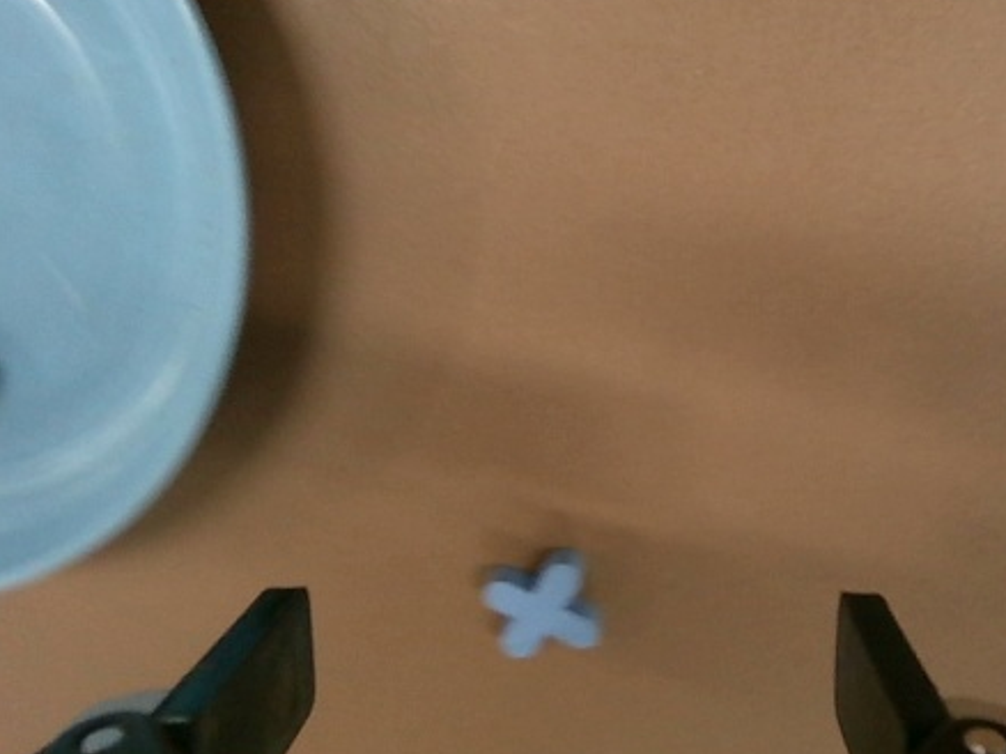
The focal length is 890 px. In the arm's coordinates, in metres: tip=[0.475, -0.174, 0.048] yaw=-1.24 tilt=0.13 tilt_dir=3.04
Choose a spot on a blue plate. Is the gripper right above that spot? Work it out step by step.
Blue plate: at (49, 159)
Where the gripper would land: (600, 512)
Gap right in the picture ≈ -0.124 m
Gap up in the picture ≈ 0.088 m
Picture right, in the arm's axes = (cos(yaw), sin(yaw)) = (cos(-1.24), sin(-1.24)) = (0.325, -0.946)
Picture up, in the arm's axes = (-sin(yaw), cos(yaw)) = (0.946, 0.325)
Move = gap right * picture right + gap up * picture up = -0.124 * (0.325, -0.946) + 0.088 * (0.946, 0.325) = (0.043, 0.146) m
Goal = tip + move = (0.475, -0.174) + (0.043, 0.146) = (0.518, -0.028) m
Length of the move = sqrt(0.043^2 + 0.146^2) = 0.152 m
Lined up (within 0.02 m)? 0.152 >= 0.02, so no
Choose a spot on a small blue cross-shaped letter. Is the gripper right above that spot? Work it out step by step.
Small blue cross-shaped letter: at (547, 603)
Where the gripper would land: (600, 512)
Gap right in the picture ≈ -0.013 m
Gap up in the picture ≈ -0.022 m
Picture right, in the arm's axes = (cos(yaw), sin(yaw)) = (cos(-1.24), sin(-1.24)) = (0.325, -0.946)
Picture up, in the arm's axes = (-sin(yaw), cos(yaw)) = (0.946, 0.325)
Move = gap right * picture right + gap up * picture up = -0.013 * (0.325, -0.946) + (-0.022) * (0.946, 0.325) = (-0.025, 0.005) m
Goal = tip + move = (0.475, -0.174) + (-0.025, 0.005) = (0.450, -0.169) m
Length of the move = sqrt((-0.025)^2 + 0.005^2) = 0.025 m
Lined up (within 0.02 m)? 0.025 >= 0.02, so no
